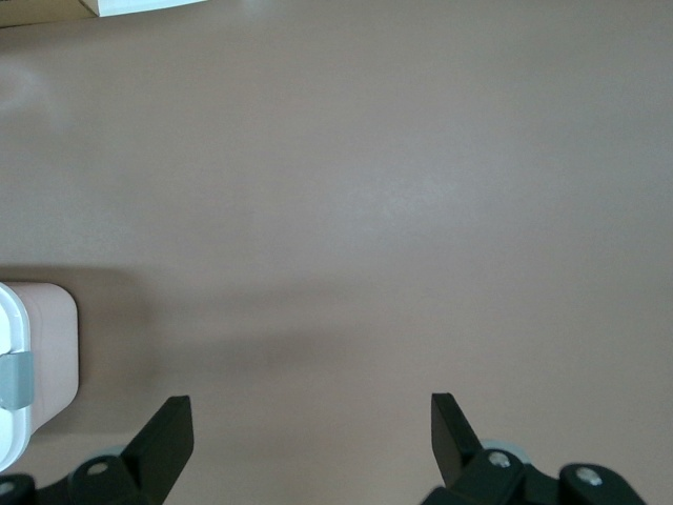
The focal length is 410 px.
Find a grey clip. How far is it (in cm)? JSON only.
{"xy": [17, 374], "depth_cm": 46.9}
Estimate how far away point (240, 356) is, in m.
0.61
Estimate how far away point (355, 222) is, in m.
0.60
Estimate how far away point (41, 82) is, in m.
0.60
